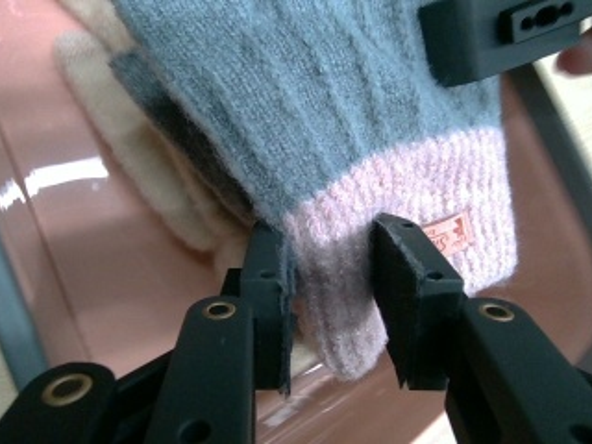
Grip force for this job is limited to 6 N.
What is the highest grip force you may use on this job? 6 N
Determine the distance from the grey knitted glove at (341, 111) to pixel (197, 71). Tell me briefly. Roughly 3 cm.
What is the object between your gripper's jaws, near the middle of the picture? a knitted glove
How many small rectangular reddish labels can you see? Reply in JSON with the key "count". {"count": 1}
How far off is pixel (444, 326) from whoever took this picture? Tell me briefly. I'd estimate 7 cm.
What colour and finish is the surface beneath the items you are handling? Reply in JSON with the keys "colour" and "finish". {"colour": "pink", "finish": "glossy"}
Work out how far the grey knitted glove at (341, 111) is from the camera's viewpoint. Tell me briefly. Its depth is about 9 cm.
